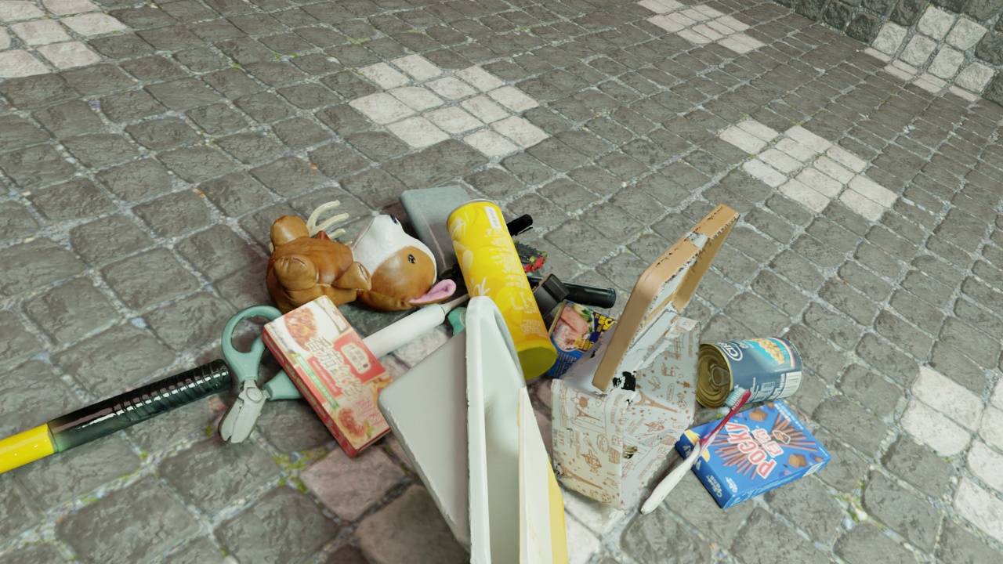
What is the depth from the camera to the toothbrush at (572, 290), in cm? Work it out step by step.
Opposite edges: (446, 269), (615, 301)
Real size across the line of sight ~ 21.6 cm
Apparent size = sqrt((615 - 446)**2 + (301 - 269)**2) = 172 px
Focal length ~ 720 px
Depth = focal length * real size / apparent size = 720 * 21.6 / 172 = 90.4 cm
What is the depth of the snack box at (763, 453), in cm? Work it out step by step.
Opposite edges: (695, 474), (807, 428)
Real size across the line of sight ~ 13.2 cm
Apparent size = sqrt((807 - 695)**2 + (474 - 428)**2) = 121 px
Depth = focal length * real size / apparent size = 720 * 13.2 / 121 = 78.5 cm
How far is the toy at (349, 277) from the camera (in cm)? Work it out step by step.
Opposite edges: (266, 280), (458, 280)
Real size across the line of sight ~ 21.3 cm
Apparent size = 458 - 266 = 192 px
Depth = focal length * real size / apparent size = 720 * 21.3 / 192 = 79.9 cm
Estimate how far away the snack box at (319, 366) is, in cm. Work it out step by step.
Opposite edges: (288, 312), (383, 435)
Real size across the line of sight ~ 15.2 cm
Apparent size = sqrt((383 - 288)**2 + (435 - 312)**2) = 155 px
Depth = focal length * real size / apparent size = 720 * 15.2 / 155 = 70.6 cm
